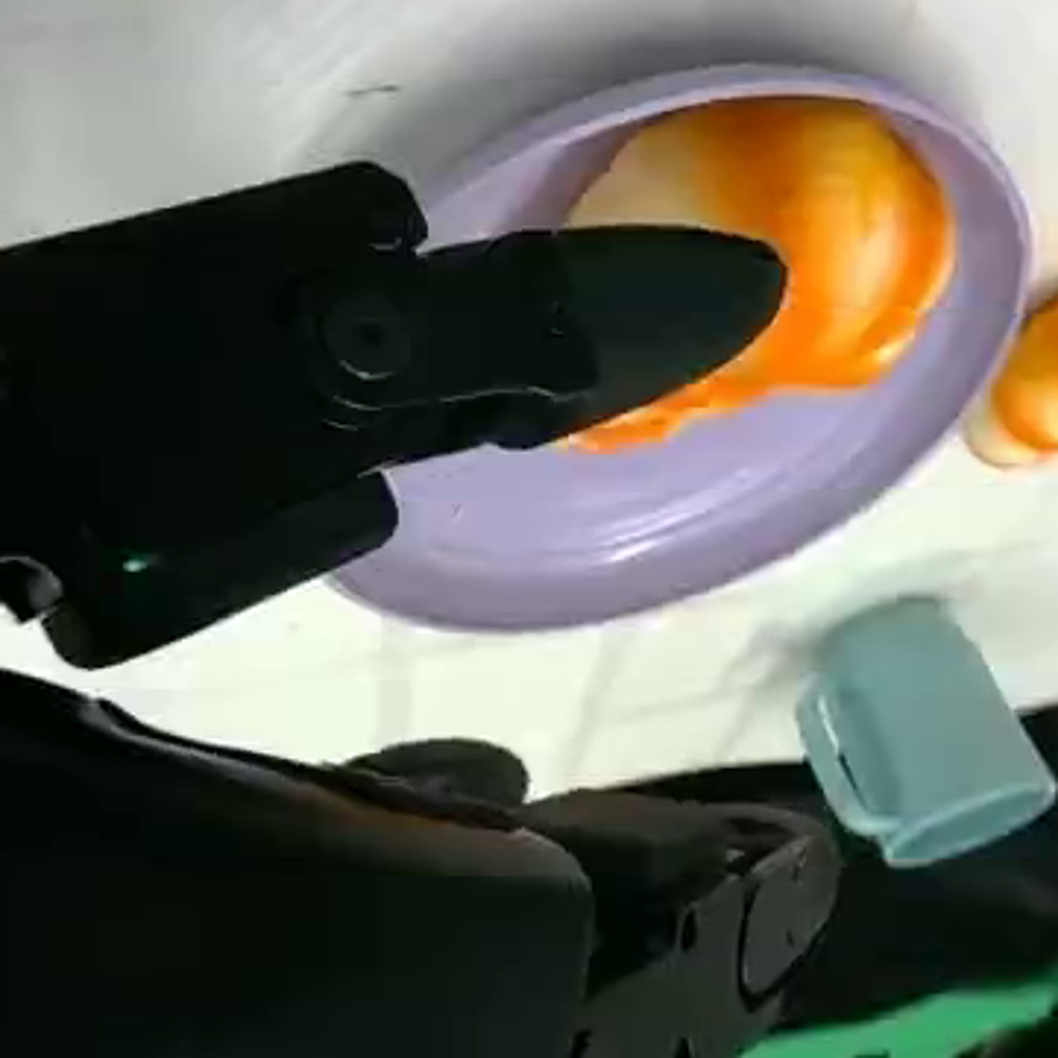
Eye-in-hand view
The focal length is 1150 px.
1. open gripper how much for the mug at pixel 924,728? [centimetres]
8.7 cm
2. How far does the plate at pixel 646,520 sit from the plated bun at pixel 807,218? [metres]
0.144 m
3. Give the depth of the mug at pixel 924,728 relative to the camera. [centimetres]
46.5 cm
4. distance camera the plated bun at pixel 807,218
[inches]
8.9 in
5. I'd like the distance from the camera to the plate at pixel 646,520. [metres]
0.358 m
